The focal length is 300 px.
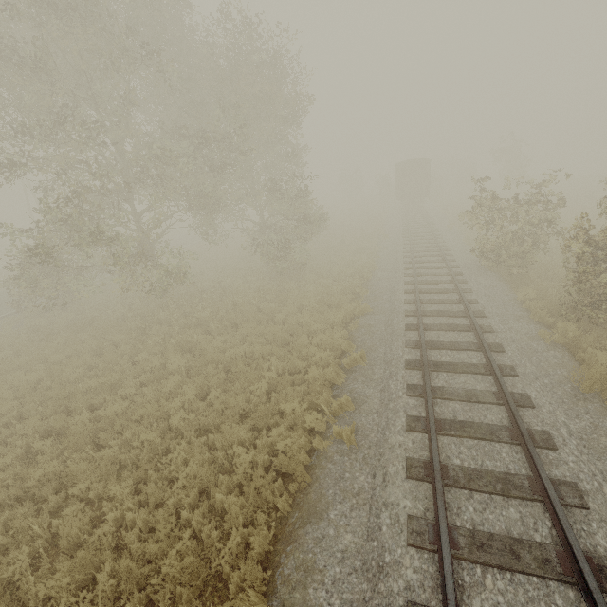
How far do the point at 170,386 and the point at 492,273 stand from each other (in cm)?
1388

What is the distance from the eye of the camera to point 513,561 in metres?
3.91

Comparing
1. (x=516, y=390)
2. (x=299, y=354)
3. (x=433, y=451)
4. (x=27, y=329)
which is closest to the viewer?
(x=433, y=451)

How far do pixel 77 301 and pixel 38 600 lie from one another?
17.2m

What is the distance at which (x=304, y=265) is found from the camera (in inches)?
696

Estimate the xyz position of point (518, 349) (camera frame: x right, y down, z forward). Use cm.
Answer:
(577, 124, 816)

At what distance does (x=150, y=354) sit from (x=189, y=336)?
1632 mm

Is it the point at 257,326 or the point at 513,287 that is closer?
the point at 257,326

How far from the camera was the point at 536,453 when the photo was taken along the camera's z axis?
503cm

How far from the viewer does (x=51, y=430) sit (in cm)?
827

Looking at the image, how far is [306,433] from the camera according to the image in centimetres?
679

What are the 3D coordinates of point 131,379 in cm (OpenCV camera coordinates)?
(-550, 244, 970)

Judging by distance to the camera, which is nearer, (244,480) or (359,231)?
(244,480)

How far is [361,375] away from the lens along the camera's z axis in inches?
320

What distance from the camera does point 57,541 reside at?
562 cm

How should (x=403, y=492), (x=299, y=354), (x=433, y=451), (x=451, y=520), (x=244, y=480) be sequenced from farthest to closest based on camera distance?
(x=299, y=354) → (x=244, y=480) → (x=433, y=451) → (x=403, y=492) → (x=451, y=520)

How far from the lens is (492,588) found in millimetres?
3732

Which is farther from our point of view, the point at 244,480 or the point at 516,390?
the point at 516,390

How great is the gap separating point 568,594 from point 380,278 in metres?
12.3

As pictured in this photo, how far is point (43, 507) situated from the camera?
6047 millimetres

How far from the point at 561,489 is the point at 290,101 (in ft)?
58.8

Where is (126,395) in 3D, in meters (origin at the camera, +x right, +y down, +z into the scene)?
(-5.35, 2.80, 9.18)

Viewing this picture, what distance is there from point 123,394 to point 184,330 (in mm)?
3760
